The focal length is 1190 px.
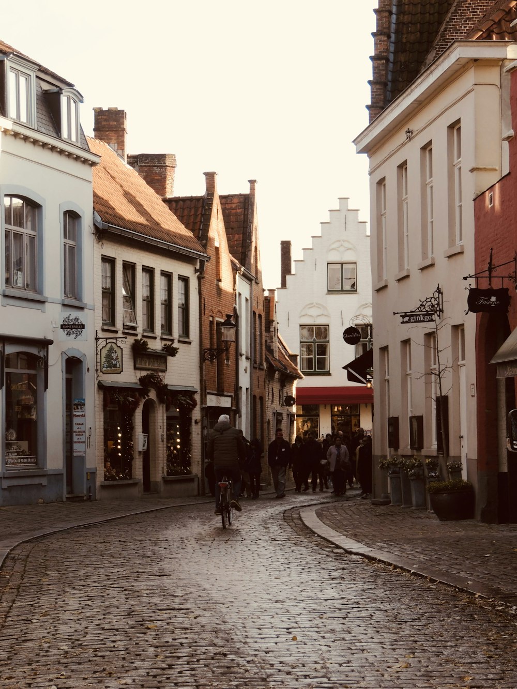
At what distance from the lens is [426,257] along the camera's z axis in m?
22.7

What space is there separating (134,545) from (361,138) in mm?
13462

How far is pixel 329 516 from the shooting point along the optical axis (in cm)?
2081

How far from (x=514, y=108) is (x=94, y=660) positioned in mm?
12113

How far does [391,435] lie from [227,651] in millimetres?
17255

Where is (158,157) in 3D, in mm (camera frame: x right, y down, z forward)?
(-3539, -6637, 42250)

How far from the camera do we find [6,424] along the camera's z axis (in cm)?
2566

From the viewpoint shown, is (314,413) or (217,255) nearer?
(217,255)

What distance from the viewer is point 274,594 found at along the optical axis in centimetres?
1044

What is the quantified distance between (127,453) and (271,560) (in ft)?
60.1

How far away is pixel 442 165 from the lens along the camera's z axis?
21203mm

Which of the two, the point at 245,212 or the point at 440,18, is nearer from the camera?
the point at 440,18

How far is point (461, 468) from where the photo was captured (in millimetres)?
19562

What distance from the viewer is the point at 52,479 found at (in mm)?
27031

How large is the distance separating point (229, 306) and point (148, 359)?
27.3 ft

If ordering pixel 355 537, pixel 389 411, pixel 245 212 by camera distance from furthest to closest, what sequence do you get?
pixel 245 212, pixel 389 411, pixel 355 537

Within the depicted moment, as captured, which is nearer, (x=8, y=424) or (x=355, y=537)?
(x=355, y=537)

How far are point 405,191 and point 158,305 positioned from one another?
11.3 m

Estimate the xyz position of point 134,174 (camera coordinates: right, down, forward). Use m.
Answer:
(-4.01, -5.49, 38.47)

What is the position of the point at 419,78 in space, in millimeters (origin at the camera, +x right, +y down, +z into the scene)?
(2928, -4848, 21672)

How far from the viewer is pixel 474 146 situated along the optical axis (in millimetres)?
19359

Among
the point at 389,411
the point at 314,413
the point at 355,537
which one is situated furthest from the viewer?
the point at 314,413

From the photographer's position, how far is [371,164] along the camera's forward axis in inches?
1053
